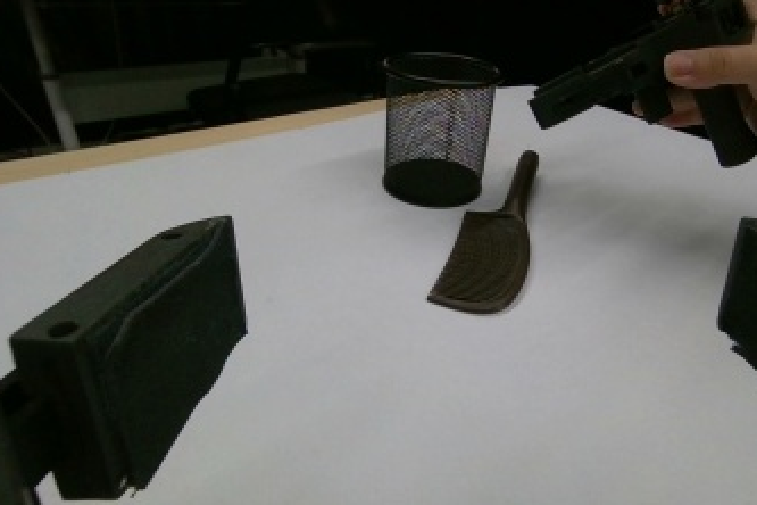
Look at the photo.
Q: If I flick the handle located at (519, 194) sideways toward whichever left-or-right border of the image is closest, does it go right or left?
A: right
Q: Could the gripper sweep through the whole left half of the photo and hit the handle?
A: no
